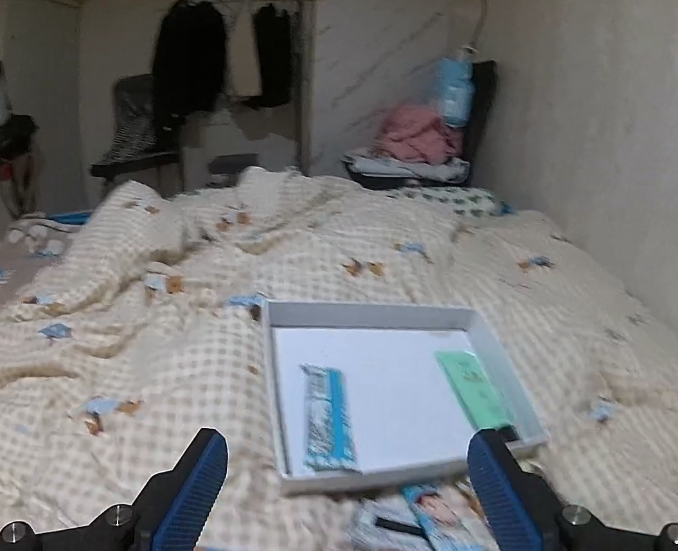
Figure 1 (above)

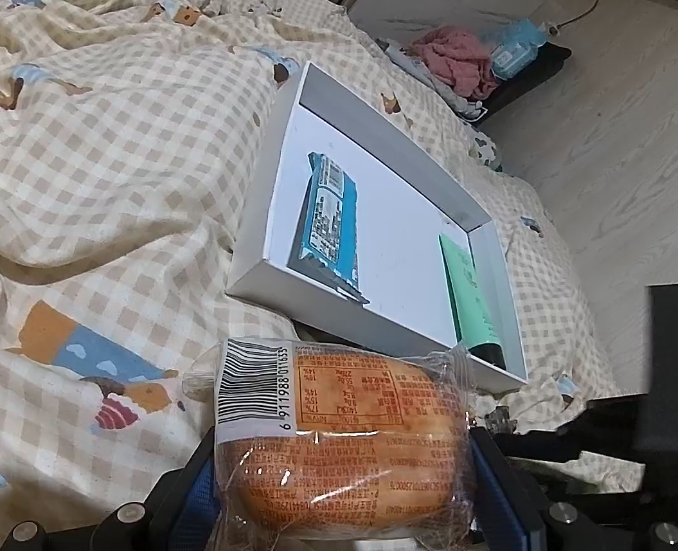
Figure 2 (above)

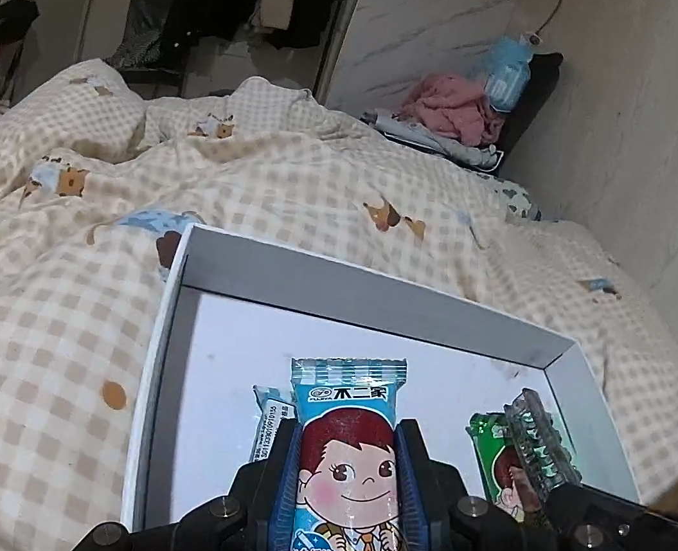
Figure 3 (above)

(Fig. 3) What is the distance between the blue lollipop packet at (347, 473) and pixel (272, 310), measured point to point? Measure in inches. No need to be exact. Roughly 4 inches.
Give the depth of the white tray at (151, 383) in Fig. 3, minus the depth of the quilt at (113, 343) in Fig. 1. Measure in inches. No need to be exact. -12 inches.
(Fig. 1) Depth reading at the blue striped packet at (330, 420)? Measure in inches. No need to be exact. Roughly 12 inches.
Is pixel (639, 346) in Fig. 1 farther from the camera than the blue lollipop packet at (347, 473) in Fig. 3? Yes.
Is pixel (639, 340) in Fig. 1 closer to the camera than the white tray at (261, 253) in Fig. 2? No.
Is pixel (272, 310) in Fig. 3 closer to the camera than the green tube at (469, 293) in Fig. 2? Yes.
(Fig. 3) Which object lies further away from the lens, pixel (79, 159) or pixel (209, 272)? Pixel (79, 159).
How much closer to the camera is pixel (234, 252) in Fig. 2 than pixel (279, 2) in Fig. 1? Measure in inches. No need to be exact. 64 inches.
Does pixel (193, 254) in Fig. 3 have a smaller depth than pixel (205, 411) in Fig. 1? Yes.
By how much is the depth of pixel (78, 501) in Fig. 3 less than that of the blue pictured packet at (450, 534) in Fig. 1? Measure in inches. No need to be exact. 6 inches.
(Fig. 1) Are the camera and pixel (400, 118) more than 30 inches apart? Yes.
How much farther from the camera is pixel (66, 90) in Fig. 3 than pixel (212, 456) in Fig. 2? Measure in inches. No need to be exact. 12 inches.
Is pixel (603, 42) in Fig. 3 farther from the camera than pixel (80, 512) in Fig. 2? Yes.
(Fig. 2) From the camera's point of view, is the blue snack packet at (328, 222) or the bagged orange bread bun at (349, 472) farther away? The blue snack packet.
